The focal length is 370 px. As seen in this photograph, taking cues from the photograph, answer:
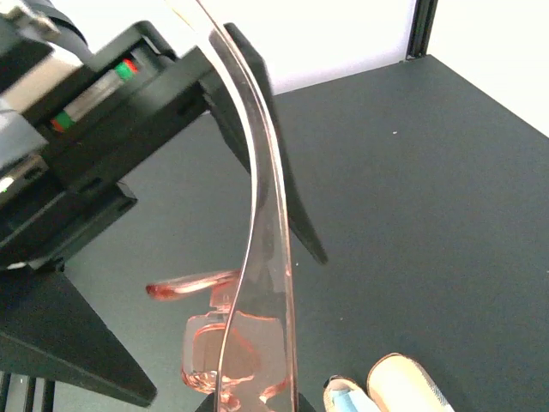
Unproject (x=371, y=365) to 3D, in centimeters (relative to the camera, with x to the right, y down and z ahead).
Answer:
(9.4, 15.5, 36.7)

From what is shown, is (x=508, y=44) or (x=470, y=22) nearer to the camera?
(x=508, y=44)

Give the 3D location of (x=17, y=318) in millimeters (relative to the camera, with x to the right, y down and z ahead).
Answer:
(-86, 38, 118)

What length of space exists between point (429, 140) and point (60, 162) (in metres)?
0.575

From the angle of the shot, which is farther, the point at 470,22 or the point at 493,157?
the point at 470,22

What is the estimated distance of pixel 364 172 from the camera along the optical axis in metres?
0.550

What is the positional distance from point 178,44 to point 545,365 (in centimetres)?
65.8

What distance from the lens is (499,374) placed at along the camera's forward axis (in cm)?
35.5

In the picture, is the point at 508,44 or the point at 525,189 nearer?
the point at 525,189

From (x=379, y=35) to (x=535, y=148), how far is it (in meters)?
0.358

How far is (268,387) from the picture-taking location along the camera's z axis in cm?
7.2

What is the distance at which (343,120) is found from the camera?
639 mm

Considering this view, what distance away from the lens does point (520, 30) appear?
1.899 ft

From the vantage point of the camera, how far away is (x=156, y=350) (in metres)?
0.389

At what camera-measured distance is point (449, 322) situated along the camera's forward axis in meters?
0.391

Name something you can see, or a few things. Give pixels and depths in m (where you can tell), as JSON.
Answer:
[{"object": "light-blue cloth", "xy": [345, 399]}, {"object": "striped brown case", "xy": [405, 382], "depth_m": 0.315}]

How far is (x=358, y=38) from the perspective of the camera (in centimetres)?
73.4

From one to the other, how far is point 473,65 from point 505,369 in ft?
1.745
